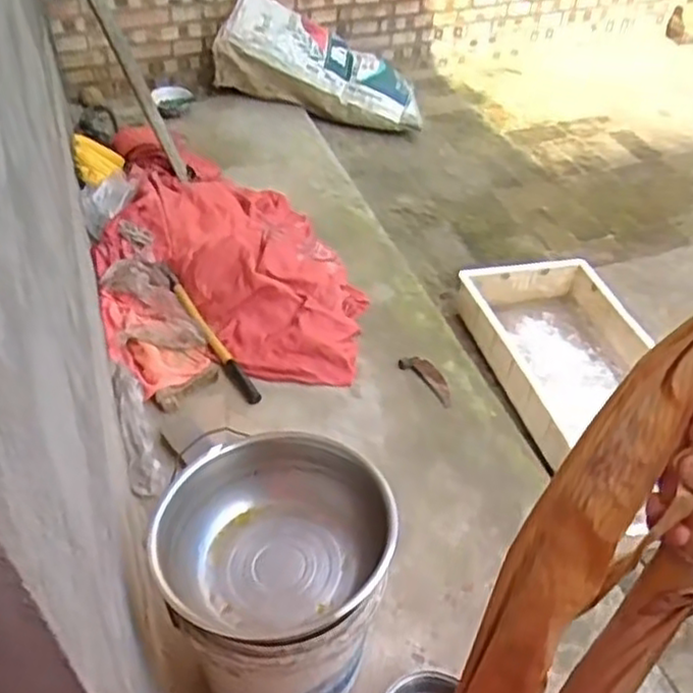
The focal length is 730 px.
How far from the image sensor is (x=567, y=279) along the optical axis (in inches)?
76.00

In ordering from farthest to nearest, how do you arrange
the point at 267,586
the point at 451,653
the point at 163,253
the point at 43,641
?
1. the point at 163,253
2. the point at 451,653
3. the point at 267,586
4. the point at 43,641

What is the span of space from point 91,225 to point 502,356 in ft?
3.698

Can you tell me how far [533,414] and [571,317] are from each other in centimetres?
38.8

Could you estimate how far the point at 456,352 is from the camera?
1.752 m

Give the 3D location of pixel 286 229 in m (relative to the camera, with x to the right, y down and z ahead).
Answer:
(-0.156, -0.306, 1.912)

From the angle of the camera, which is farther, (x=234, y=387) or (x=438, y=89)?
(x=438, y=89)

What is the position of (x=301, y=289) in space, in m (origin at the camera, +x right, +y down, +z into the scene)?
(-0.113, -0.141, 1.819)

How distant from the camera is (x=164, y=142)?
2.124 meters

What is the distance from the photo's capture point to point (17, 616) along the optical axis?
450mm

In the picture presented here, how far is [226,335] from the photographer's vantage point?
1770 mm

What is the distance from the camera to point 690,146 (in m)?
2.573

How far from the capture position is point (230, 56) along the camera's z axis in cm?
244.4

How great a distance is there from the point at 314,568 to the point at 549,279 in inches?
46.51

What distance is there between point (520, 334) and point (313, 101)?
119.3 centimetres

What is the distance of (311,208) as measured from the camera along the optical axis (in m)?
2.165

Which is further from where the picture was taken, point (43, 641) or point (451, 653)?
point (451, 653)

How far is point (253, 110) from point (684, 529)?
235.8 centimetres

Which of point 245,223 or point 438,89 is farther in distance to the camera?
point 438,89

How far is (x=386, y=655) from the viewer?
125.7cm

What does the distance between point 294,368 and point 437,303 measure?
450mm

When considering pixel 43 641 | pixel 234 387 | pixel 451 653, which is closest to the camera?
pixel 43 641

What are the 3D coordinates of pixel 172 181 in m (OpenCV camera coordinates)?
(-0.506, -0.479, 2.121)
